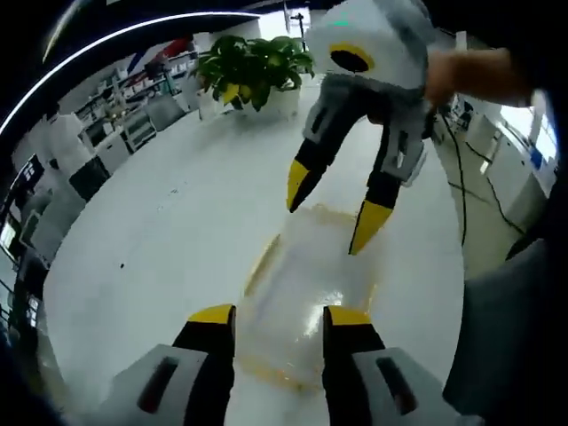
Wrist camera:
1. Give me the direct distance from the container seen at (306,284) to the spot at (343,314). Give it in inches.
5.6 inches.
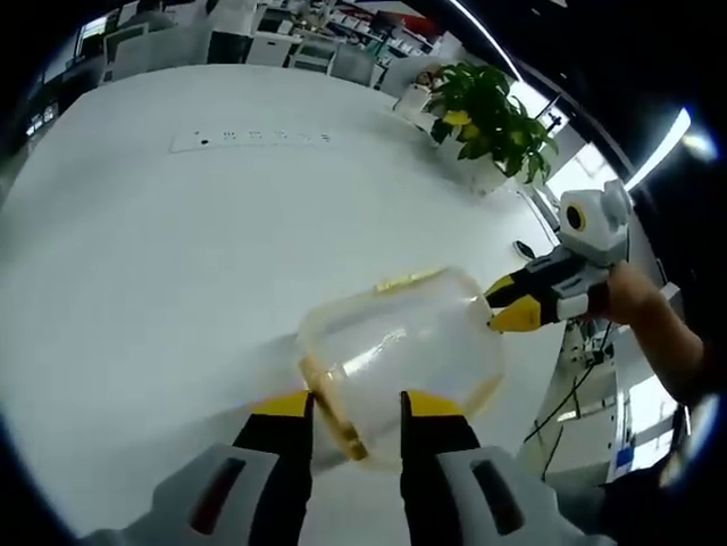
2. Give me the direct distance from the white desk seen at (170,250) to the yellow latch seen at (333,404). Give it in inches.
7.6 inches.
